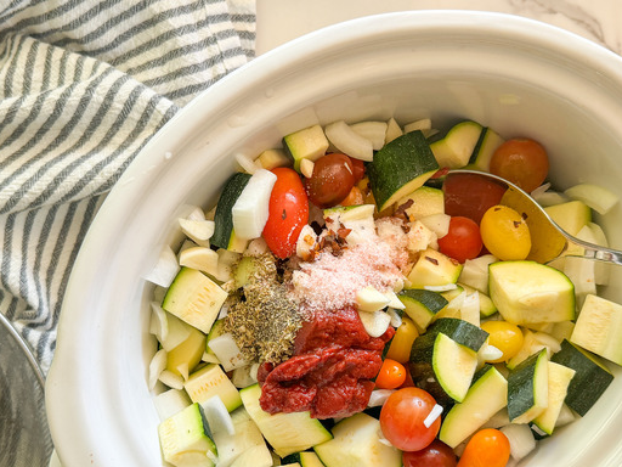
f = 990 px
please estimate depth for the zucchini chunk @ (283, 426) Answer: 43.4cm
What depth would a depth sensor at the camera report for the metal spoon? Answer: 44.6cm
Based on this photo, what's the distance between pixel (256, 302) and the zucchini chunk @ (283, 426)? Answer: 5.6cm
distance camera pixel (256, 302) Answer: 42.7cm
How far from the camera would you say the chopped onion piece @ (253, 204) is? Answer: 41.7cm
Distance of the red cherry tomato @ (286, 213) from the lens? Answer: 43.1cm
